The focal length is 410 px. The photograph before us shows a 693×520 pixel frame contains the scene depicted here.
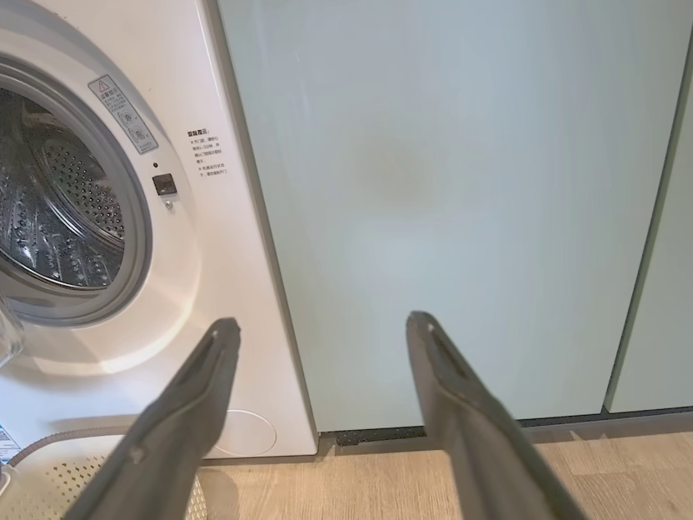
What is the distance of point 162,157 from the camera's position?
0.425 m

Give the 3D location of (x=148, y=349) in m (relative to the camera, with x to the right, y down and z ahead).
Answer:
(-0.273, 0.124, 0.544)

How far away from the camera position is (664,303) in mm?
503

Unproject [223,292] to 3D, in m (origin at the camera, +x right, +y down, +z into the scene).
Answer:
(-0.149, 0.039, 0.486)

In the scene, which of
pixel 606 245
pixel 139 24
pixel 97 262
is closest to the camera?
pixel 139 24

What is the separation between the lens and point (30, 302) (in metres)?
0.526

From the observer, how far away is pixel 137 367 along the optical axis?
0.548m

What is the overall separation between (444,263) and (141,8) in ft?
1.265

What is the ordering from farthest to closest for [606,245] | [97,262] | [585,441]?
1. [585,441]
2. [97,262]
3. [606,245]

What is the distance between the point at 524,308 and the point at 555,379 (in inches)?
5.37

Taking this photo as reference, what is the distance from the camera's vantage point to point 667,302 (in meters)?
0.501

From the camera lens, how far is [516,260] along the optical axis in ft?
1.544

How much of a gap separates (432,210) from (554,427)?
1.419 ft

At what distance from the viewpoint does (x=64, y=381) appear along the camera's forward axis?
22.29 inches

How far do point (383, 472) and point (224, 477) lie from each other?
0.258m

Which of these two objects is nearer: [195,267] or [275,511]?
[195,267]

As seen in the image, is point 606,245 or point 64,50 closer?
point 64,50

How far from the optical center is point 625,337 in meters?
0.527

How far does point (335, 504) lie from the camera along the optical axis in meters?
0.584

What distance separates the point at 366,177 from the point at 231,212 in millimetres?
149

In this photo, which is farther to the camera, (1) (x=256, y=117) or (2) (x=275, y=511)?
(2) (x=275, y=511)

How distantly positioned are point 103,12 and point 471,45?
12.78 inches

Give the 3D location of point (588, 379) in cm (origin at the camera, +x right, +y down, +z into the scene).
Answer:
(32.6, 16.2, 55.8)
